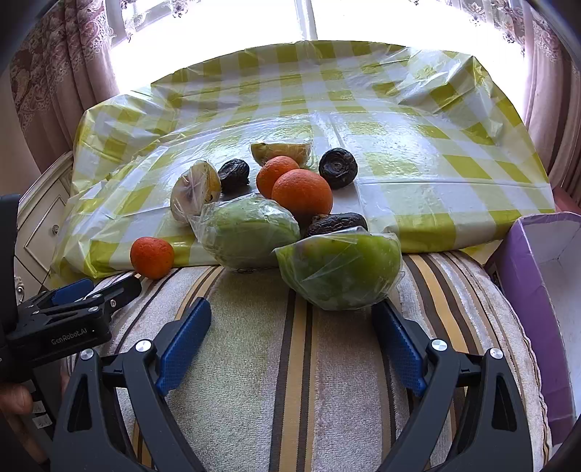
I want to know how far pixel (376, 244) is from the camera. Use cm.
8.5
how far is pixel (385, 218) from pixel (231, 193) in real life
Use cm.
14.7
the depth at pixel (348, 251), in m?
0.085
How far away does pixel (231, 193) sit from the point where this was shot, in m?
0.215
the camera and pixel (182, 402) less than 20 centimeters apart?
yes
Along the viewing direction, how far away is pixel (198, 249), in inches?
6.9
